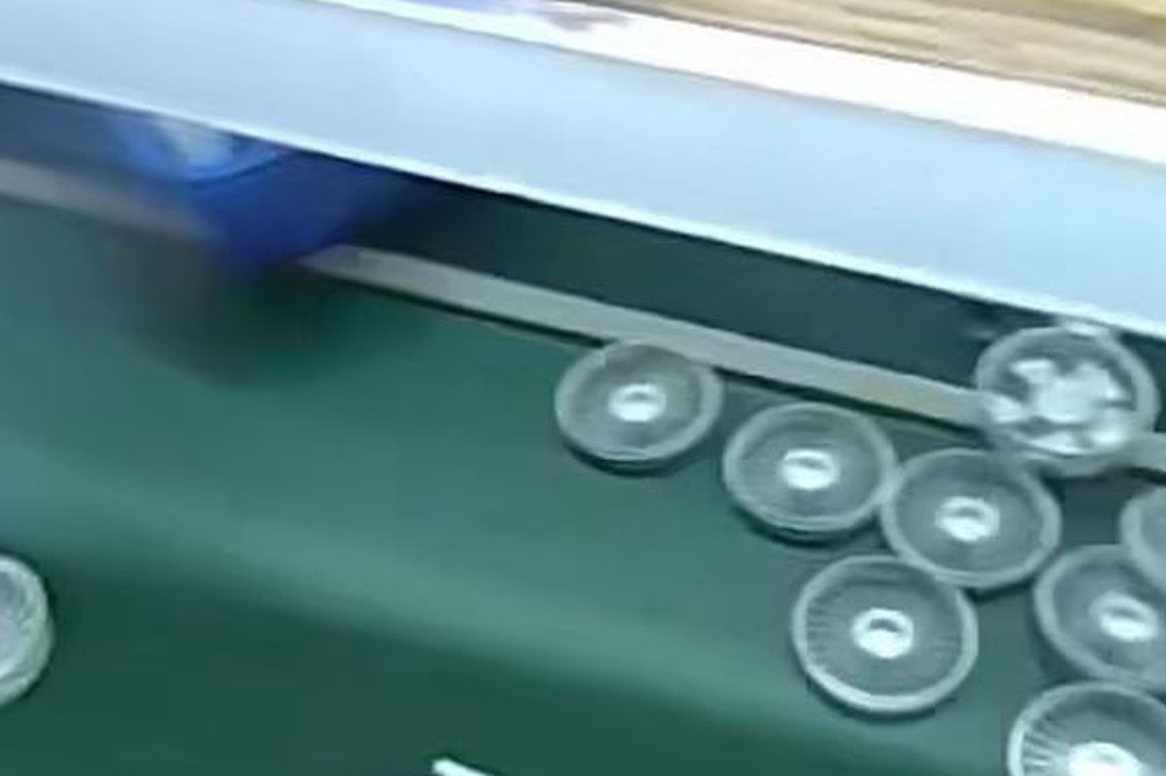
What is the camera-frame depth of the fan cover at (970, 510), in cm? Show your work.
Opposite edges: (879, 520), (1062, 520)
True span across the line of sight ~ 9.7 cm
Apparent span = 1062 - 879 = 183 px
Focal length ~ 1620 px
Depth = focal length * true span / apparent span = 1620 * 9.7 / 183 = 85.9 cm
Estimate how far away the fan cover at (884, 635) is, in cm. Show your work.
Opposite edges: (789, 635), (979, 635)
True span across the line of sight ~ 9.5 cm
Apparent span = 979 - 789 = 190 px
Depth = focal length * true span / apparent span = 1620 * 9.5 / 190 = 81.0 cm
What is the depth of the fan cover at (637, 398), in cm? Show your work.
Opposite edges: (551, 405), (723, 405)
True span across the line of sight ~ 9.8 cm
Apparent span = 723 - 551 = 172 px
Depth = focal length * true span / apparent span = 1620 * 9.8 / 172 = 92.3 cm
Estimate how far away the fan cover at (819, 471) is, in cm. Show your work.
Opposite edges: (720, 469), (896, 469)
True span across the line of sight ~ 9.6 cm
Apparent span = 896 - 720 = 176 px
Depth = focal length * true span / apparent span = 1620 * 9.6 / 176 = 88.4 cm
